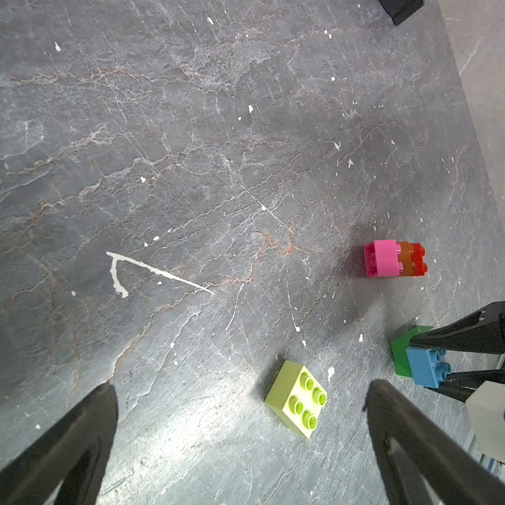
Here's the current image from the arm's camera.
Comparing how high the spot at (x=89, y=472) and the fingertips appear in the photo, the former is lower.
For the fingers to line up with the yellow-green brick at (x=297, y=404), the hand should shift 3.7 cm to the right.
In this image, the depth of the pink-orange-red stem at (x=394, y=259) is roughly 25.9 cm.
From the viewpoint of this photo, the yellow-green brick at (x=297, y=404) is 18.7 cm away.
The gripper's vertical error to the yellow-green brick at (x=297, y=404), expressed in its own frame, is 8.7 cm down.
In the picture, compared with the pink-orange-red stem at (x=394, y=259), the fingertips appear lower.
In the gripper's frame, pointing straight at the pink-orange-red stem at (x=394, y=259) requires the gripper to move down.
